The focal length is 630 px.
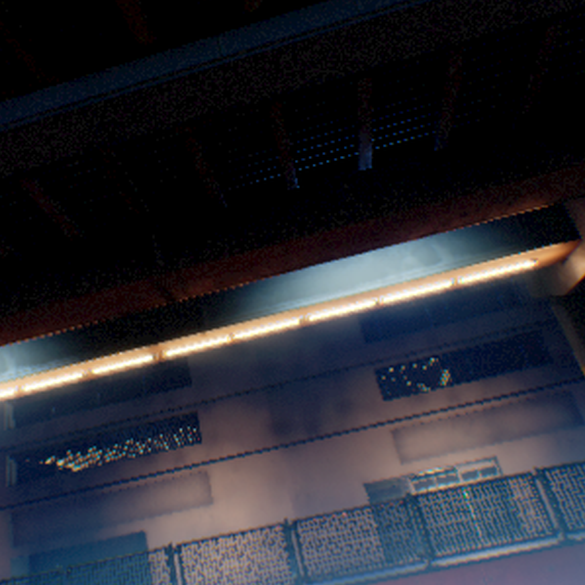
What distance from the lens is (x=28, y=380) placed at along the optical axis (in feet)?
66.2

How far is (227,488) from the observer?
3387 centimetres

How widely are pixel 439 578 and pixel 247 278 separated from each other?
7.31 m

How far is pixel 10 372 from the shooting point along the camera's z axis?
19.7m

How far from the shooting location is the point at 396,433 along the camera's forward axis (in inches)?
1353

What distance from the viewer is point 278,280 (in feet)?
65.3

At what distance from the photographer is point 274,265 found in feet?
51.5

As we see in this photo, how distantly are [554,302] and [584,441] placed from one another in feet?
38.1

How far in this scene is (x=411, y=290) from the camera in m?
20.6

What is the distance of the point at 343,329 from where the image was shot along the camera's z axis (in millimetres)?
35744

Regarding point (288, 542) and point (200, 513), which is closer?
point (288, 542)

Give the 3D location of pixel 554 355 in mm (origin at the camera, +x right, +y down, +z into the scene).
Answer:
(12549, 2687, 34636)

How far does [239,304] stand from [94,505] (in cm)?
2031

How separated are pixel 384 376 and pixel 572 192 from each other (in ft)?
68.4

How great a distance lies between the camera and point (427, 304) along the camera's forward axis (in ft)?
120

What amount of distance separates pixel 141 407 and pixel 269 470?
762cm

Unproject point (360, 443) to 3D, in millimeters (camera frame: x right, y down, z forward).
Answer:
(3039, 7217, 34069)

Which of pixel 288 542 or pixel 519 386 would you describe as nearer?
pixel 288 542

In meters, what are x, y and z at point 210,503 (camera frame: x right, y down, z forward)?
(-4.52, 10.47, 33.73)

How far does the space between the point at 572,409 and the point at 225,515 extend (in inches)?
694
